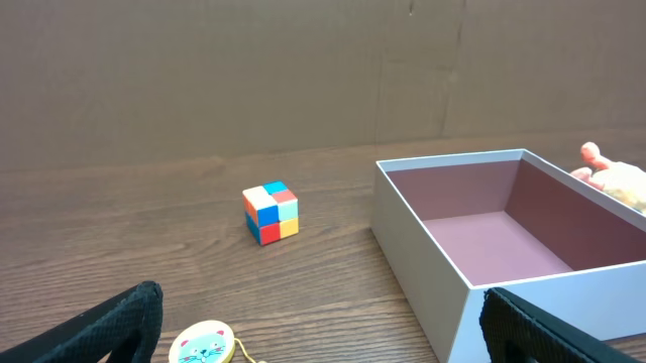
Q: The cube at (270, 200), left or right of the fingertips, and how much?
a: 60 mm to the left
b: 60 mm to the right
A: a
Q: Along the approach vector, what's the offset from the TCP to the cube at (270, 200)?
a: 122 mm
b: 28 mm
c: 253 mm
d: 59 mm
A: c
